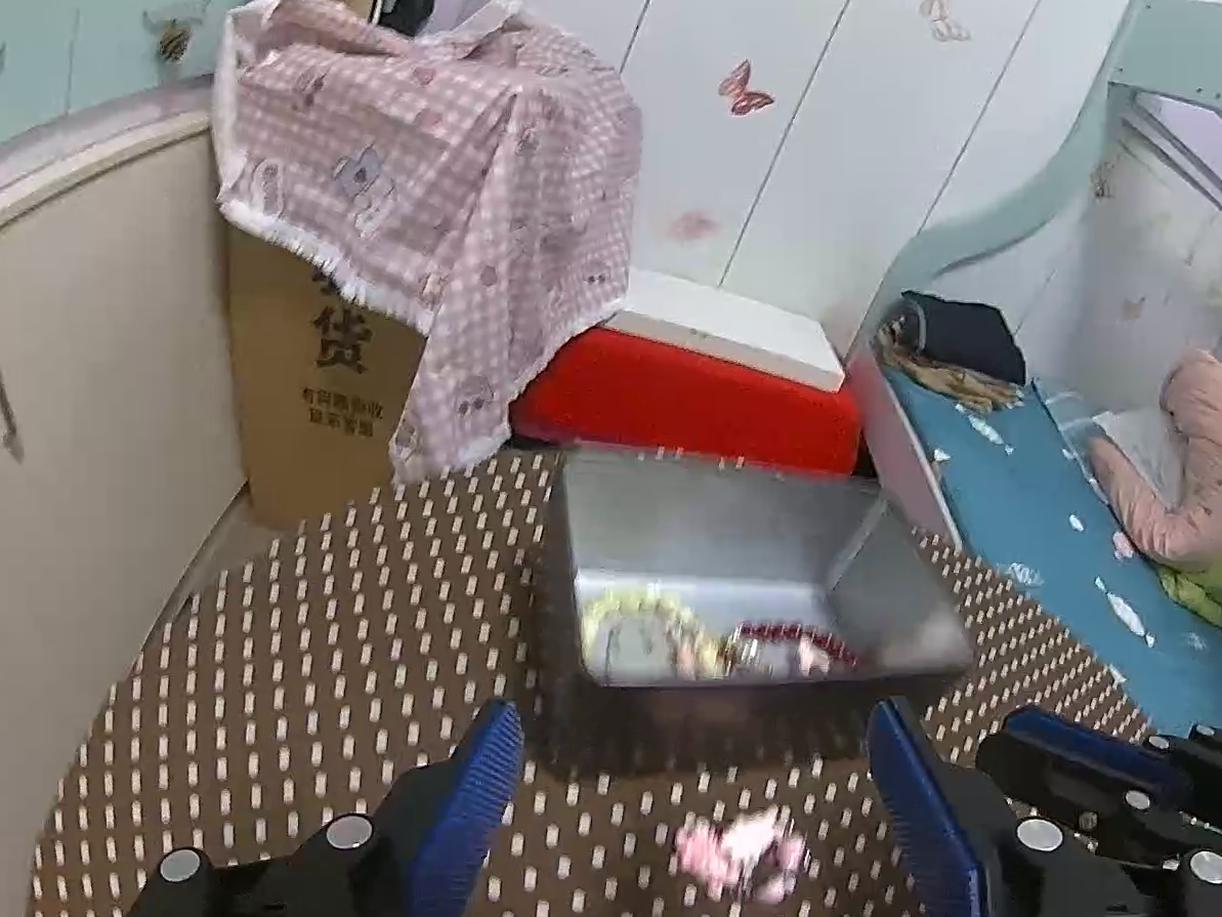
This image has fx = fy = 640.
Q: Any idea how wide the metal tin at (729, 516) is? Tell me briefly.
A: roughly 11.4 cm
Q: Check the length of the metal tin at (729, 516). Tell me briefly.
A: 16.9 cm.
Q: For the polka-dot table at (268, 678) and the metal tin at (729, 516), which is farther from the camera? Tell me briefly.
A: the metal tin
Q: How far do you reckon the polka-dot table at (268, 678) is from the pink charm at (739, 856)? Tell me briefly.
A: Just about 17.6 cm.
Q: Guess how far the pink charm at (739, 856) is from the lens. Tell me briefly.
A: I'd estimate 19.4 cm.
